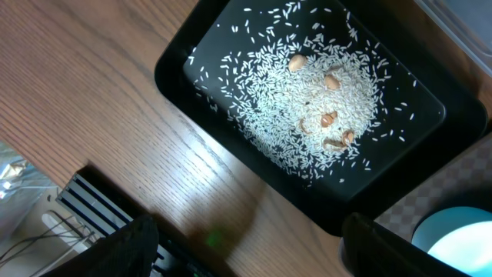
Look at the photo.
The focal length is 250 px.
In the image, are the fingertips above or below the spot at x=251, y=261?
above
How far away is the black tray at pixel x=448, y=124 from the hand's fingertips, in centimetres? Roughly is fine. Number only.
26
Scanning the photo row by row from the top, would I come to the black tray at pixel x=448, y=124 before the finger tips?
yes
